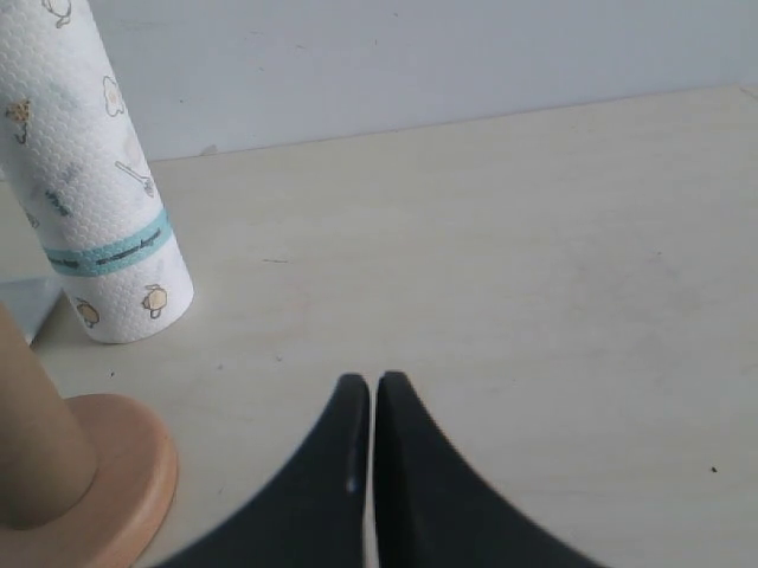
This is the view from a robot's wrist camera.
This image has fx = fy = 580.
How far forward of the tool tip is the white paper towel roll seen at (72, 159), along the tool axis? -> Approx. 0.255 m.
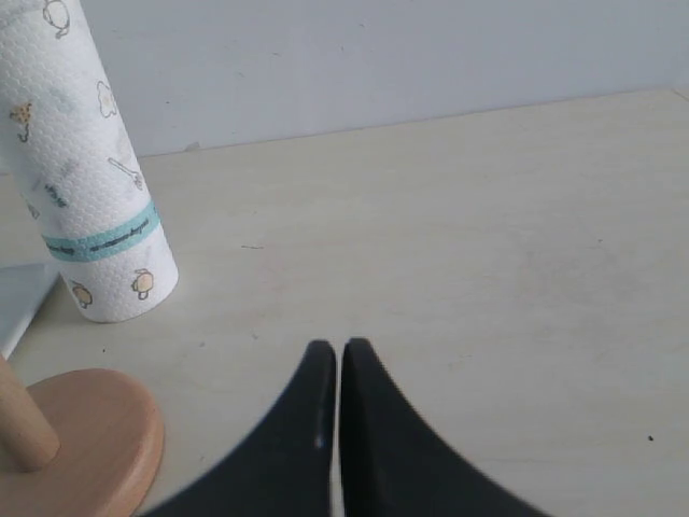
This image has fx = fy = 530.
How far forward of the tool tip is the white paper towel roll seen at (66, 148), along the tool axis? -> Approx. 0.254 m.
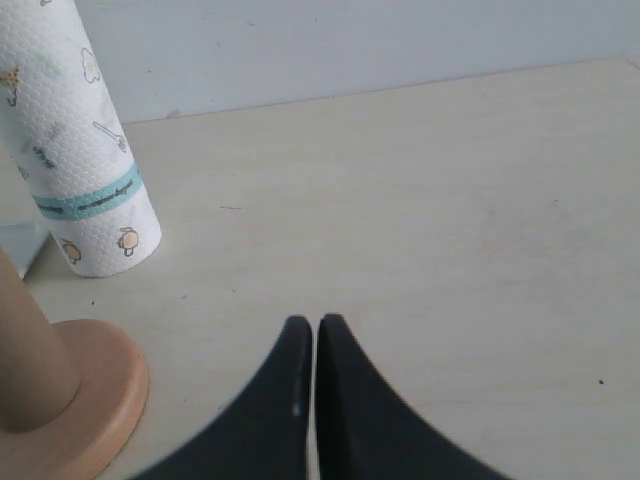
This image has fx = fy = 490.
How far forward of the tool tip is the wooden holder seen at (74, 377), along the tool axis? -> Approx. 0.154 m.
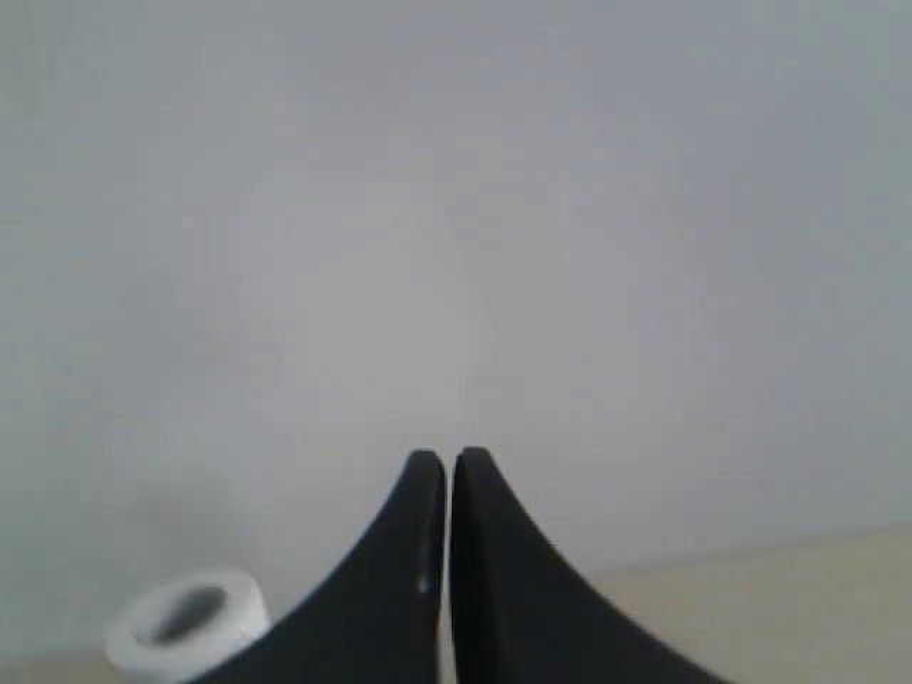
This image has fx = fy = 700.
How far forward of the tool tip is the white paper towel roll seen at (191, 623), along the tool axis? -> Approx. 0.237 m.
